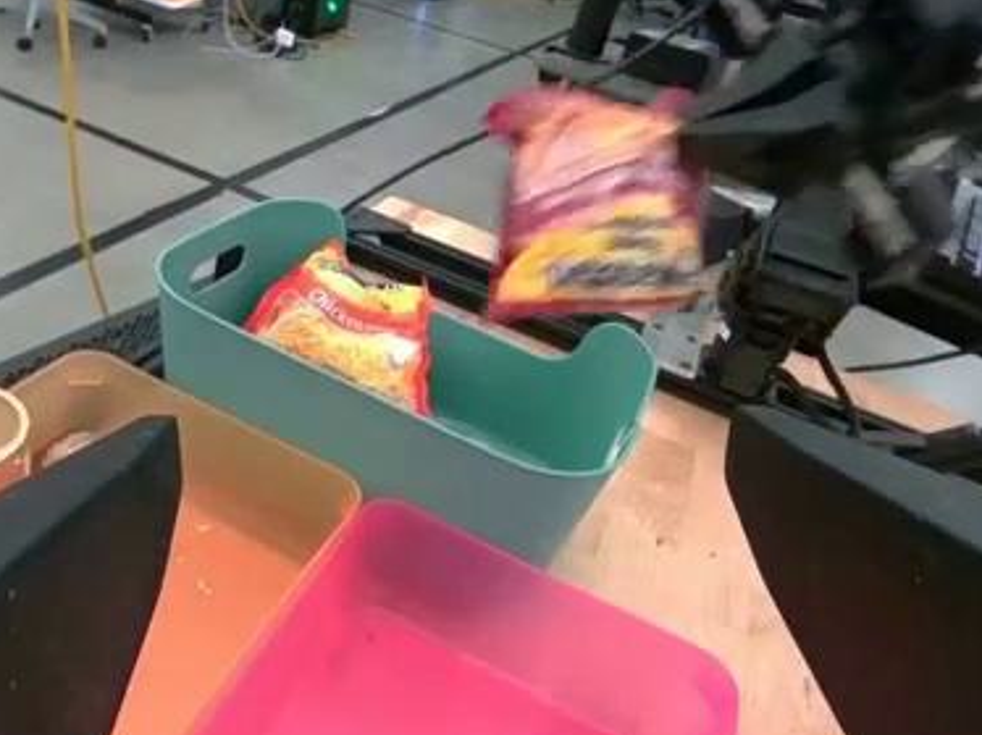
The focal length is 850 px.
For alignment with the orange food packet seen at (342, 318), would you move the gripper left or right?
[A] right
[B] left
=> B
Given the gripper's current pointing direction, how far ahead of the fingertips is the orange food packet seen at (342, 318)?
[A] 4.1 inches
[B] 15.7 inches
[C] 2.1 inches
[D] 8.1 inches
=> B
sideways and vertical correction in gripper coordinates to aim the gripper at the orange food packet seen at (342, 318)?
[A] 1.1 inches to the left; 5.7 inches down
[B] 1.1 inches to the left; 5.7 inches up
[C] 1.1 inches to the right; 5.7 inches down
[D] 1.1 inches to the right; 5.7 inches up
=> A
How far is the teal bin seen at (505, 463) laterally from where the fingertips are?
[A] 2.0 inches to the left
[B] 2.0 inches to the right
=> B
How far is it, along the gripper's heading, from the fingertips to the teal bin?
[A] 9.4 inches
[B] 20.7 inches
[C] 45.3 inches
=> A
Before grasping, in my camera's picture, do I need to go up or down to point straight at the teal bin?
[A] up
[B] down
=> B
